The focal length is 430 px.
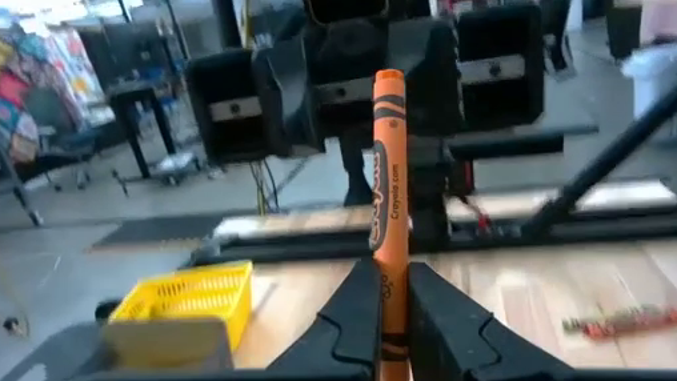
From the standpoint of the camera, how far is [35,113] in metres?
4.737

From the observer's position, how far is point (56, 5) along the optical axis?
4748 mm

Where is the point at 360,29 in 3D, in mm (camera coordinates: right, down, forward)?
(12, -85, 231)

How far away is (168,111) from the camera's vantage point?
4907 millimetres

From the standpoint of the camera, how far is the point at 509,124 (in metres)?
0.221

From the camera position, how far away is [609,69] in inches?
177.35

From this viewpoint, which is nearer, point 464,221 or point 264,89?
point 264,89

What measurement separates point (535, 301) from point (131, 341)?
0.437 meters

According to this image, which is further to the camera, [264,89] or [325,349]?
[264,89]

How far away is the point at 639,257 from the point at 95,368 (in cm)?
62.9

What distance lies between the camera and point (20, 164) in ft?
15.006

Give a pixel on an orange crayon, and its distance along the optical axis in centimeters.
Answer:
[388, 163], 10.4 centimeters

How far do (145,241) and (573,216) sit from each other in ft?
9.831

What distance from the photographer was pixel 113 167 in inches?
190.55

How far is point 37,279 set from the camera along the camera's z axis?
2.789 metres

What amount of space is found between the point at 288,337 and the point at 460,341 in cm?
45.3

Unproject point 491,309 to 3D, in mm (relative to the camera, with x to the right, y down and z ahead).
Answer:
(167, 131, 462)

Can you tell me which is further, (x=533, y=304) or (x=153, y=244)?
(x=153, y=244)
